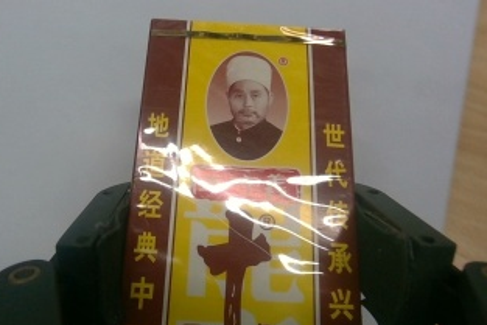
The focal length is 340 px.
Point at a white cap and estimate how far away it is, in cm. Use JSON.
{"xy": [249, 67], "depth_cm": 9.6}
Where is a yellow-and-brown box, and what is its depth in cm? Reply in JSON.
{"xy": [241, 293], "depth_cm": 8.1}
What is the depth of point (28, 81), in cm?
16.3
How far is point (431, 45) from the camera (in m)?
0.176
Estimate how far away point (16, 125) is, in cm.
15.6
